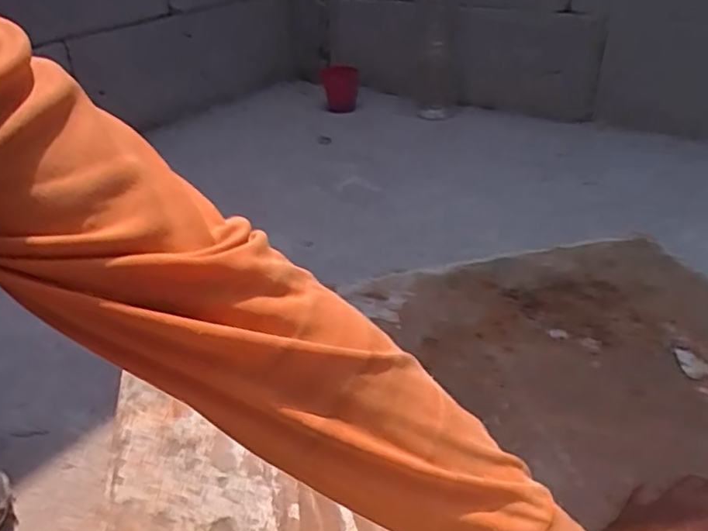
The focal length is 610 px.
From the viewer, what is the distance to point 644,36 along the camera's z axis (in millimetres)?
1094

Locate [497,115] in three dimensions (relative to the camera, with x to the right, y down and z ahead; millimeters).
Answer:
(308, -322, 1301)

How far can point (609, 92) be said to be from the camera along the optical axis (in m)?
1.19

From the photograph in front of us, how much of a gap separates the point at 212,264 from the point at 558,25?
1.08 m

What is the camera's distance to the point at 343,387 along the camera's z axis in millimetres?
271

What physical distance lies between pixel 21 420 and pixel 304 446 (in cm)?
46.2

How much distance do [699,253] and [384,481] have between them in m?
0.68

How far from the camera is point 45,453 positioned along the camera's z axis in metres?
0.57

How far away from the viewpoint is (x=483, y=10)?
1193mm

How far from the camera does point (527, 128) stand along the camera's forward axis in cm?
120.8

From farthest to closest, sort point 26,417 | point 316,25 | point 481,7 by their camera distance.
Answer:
1. point 316,25
2. point 481,7
3. point 26,417

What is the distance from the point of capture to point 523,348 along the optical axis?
55.1 centimetres

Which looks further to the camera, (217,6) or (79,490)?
(217,6)

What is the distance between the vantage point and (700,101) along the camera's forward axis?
3.520ft

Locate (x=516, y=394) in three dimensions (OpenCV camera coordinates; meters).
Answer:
(0.136, 0.107, 0.507)

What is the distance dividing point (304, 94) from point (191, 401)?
1291 mm

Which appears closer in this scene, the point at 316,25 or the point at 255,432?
the point at 255,432

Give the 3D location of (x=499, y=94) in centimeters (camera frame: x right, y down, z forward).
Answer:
(31.1, -36.4, 129.1)

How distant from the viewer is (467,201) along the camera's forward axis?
3.216 feet

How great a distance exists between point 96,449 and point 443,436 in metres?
0.41

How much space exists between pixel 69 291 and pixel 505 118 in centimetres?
116.8

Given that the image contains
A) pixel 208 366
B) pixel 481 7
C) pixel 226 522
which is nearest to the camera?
pixel 208 366

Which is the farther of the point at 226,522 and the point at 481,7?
the point at 481,7
